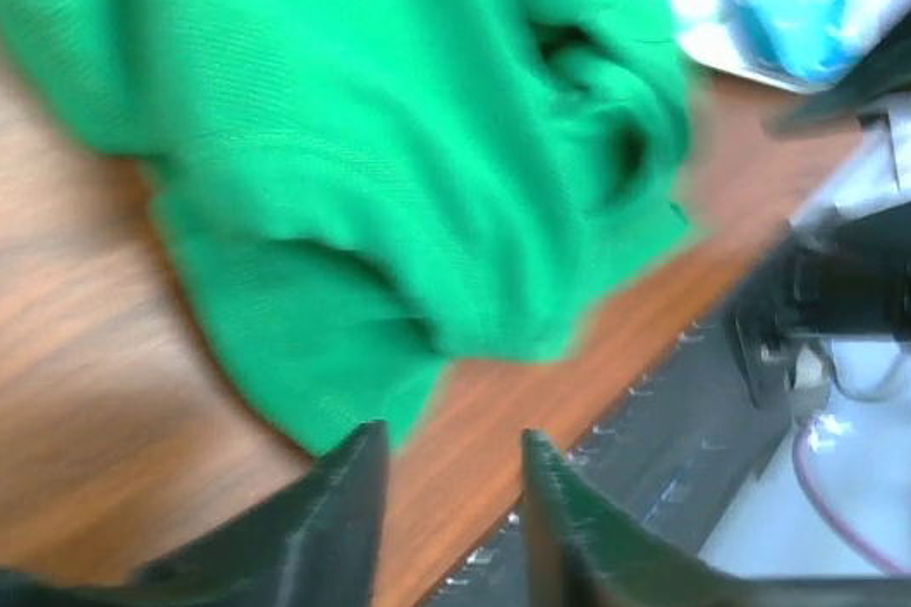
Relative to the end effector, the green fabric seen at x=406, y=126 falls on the left.
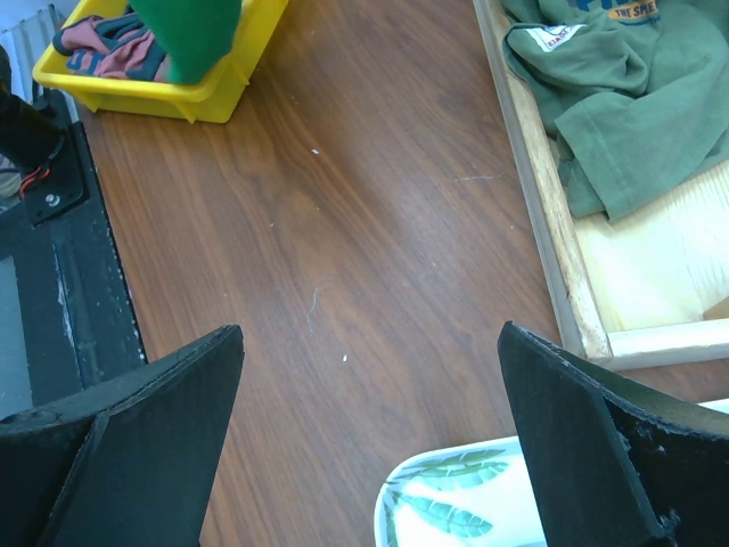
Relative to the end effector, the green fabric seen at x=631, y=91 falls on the right.
